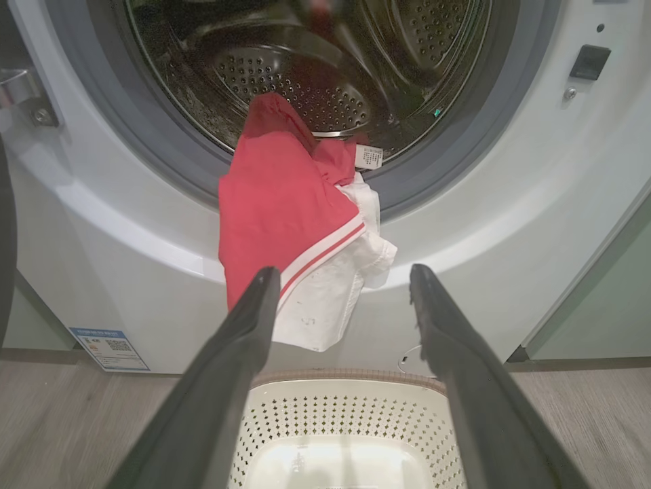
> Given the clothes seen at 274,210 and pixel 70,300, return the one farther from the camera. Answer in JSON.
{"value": "pixel 70,300"}
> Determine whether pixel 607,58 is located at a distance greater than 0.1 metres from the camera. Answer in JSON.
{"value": true}
